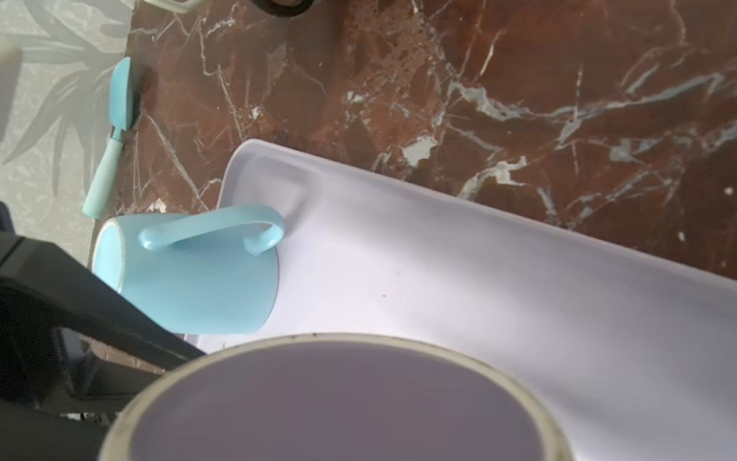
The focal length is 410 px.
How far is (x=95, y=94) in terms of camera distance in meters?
0.623

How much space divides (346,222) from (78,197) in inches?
22.89

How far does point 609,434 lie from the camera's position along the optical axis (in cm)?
15.9

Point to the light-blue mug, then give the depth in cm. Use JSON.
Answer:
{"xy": [199, 281], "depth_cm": 25.5}

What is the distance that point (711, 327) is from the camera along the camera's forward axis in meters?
0.148

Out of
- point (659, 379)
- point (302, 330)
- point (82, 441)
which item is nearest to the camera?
point (82, 441)

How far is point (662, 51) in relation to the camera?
6.96 inches

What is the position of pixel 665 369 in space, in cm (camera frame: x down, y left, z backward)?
(4.7, -10.5, -15.4)

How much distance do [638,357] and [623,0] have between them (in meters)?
0.134

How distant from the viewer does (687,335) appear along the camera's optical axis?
151 mm

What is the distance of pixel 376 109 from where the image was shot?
10.45 inches

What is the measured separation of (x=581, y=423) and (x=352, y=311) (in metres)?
0.129

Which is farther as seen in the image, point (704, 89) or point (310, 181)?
point (310, 181)

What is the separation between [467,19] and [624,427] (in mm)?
193

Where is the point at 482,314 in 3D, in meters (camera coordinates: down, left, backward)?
(0.038, -0.053, -0.199)

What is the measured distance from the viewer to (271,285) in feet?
0.966

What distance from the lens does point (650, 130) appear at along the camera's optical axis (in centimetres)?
17.4

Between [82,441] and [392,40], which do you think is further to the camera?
[392,40]
